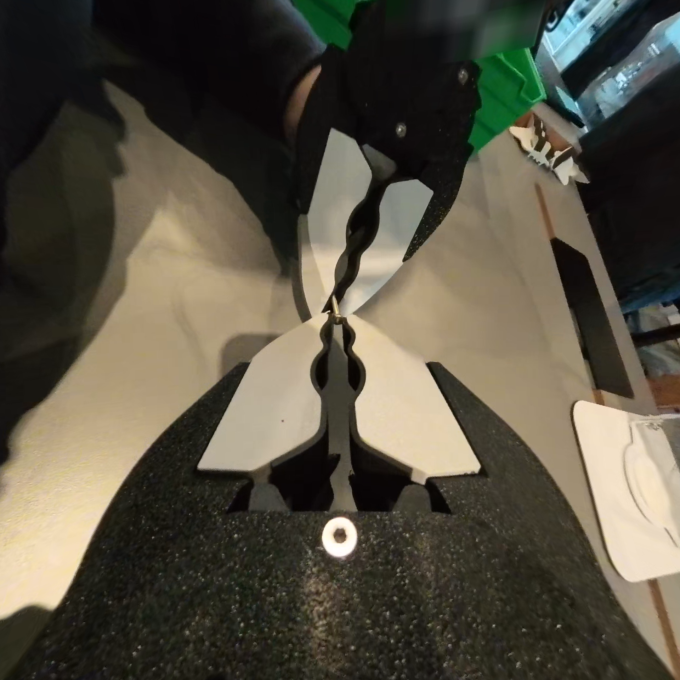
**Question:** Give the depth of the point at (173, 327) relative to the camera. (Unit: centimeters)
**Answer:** 16.4 centimeters.

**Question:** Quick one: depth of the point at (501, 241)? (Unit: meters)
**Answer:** 0.380 meters.

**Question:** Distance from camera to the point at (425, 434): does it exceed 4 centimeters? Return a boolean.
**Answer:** True

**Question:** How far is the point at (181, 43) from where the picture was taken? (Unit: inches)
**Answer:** 7.5 inches.

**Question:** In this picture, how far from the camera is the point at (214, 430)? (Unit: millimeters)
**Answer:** 72 millimeters.

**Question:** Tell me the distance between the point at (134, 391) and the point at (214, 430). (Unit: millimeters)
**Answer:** 105 millimeters.

